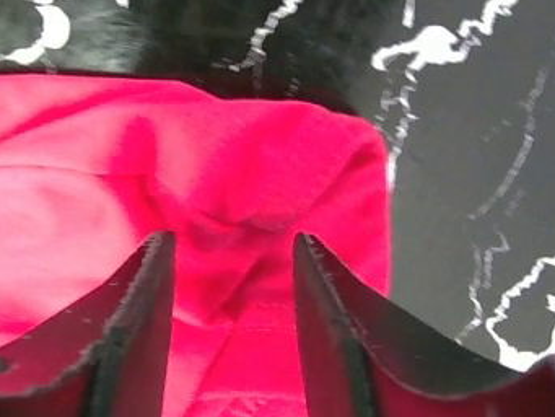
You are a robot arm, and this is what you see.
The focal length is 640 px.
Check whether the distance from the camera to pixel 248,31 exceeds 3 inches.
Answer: Yes
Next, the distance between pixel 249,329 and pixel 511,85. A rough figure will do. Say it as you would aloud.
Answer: Four inches
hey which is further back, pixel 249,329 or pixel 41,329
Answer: Pixel 249,329
